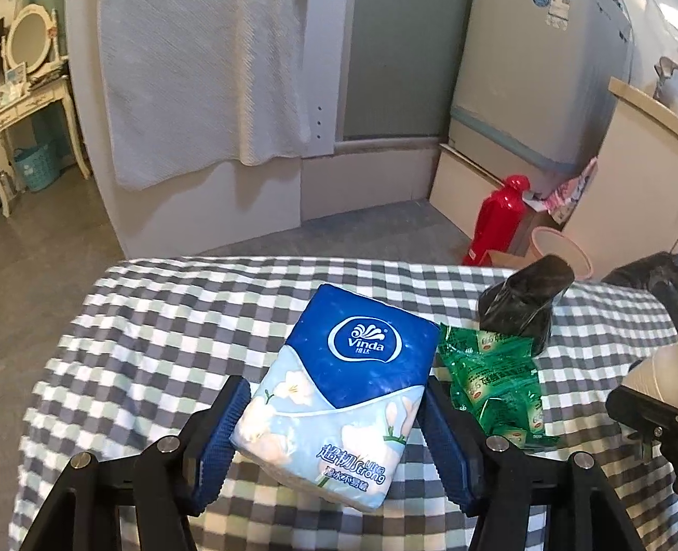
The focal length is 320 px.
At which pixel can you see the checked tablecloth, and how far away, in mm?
(136, 339), 162 mm

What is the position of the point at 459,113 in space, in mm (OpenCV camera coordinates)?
(437, -596, 1005)

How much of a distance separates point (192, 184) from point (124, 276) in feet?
2.371

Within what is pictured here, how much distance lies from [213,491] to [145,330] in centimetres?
13.2

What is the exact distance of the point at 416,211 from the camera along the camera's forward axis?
1269 millimetres

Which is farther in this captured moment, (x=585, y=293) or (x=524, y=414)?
(x=585, y=293)

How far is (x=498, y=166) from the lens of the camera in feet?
3.094

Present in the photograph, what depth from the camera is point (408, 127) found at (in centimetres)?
108.6

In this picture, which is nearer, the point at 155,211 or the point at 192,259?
the point at 192,259

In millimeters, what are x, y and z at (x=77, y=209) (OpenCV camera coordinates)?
(-1341, -373, 1219)

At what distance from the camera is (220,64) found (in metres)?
0.611

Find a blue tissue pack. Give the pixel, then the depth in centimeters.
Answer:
(339,391), 9.7 centimeters

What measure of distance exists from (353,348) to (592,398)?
0.617ft

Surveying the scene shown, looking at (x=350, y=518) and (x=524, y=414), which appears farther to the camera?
(x=524, y=414)

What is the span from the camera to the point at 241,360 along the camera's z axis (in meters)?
0.168

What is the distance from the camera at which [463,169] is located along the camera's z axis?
1.098m

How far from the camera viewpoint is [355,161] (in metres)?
1.079

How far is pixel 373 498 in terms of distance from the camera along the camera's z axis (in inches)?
3.01

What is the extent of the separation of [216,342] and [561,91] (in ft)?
3.307
